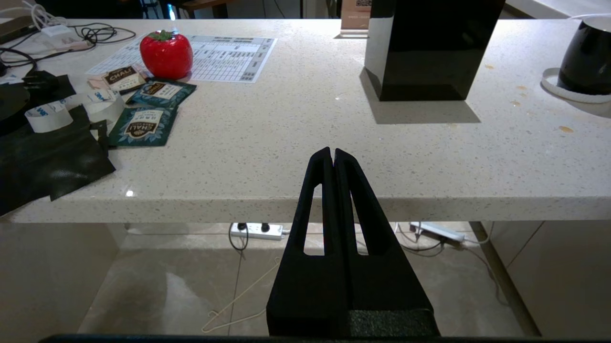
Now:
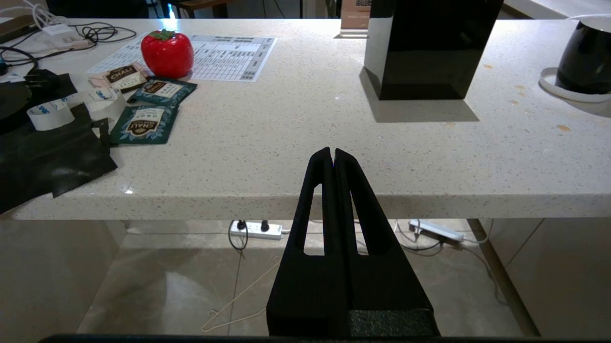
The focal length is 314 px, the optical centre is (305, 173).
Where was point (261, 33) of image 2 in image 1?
[261, 33]
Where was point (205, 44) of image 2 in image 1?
[204, 44]
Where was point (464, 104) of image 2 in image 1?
[465, 105]
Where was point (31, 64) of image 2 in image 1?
[30, 65]
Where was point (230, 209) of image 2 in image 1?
[229, 212]
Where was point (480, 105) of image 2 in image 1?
[481, 106]
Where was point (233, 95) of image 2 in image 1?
[233, 96]
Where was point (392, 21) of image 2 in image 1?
[393, 21]
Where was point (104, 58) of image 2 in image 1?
[103, 59]
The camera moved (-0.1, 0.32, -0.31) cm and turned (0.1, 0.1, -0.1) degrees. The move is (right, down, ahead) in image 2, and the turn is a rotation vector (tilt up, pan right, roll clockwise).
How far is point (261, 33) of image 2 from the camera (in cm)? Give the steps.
Same point in image 1: (261, 33)
Lens distortion: small
With the camera's turn undone = (261, 33) rotated by (-0.1, -0.1, 0.1) degrees = (261, 34)
Parallax in y = 34 - 33 = 1 px, too small to triangulate
Depth by eye ≈ 70.5 cm
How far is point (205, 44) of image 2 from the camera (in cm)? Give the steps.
Same point in image 1: (204, 44)
Lens distortion: small
With the camera's turn undone = (204, 44) rotated by (-0.1, -0.1, 0.1) degrees = (204, 44)
Parallax in x = 204 - 205 = -1 px, too small to triangulate
Depth by eye ≈ 65.4 cm
